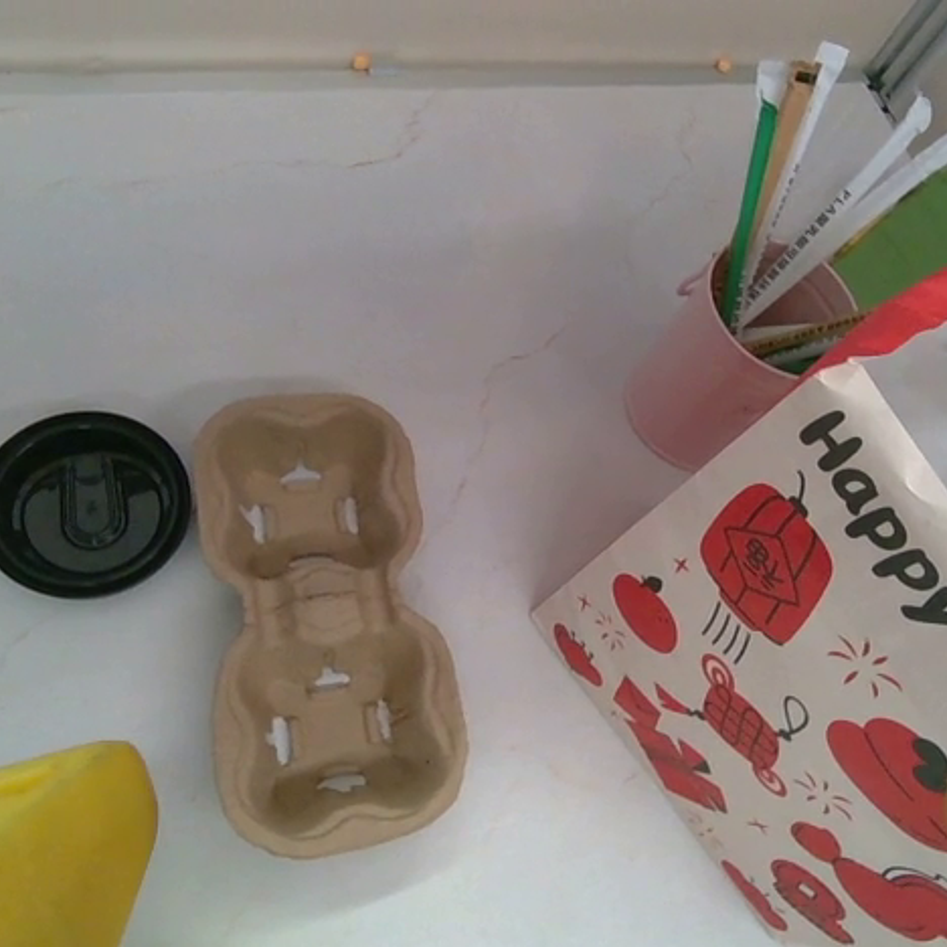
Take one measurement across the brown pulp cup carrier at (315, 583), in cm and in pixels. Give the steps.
Physical size ≈ 21.2 cm
Edge pixels: (286, 396), (356, 848)
Size in the image = sqrt((356 - 286)^2 + (848 - 396)^2) = 457 px
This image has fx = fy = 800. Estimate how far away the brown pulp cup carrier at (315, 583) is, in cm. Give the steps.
Depth = focal length * physical size / size in the image = 800 * 21.2 / 457 = 37.1 cm
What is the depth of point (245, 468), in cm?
40.8
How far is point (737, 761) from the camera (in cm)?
32.8
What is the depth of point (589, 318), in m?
0.532
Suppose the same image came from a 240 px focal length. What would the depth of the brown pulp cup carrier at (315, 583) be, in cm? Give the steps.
Depth = focal length * physical size / size in the image = 240 * 21.2 / 457 = 11.1 cm
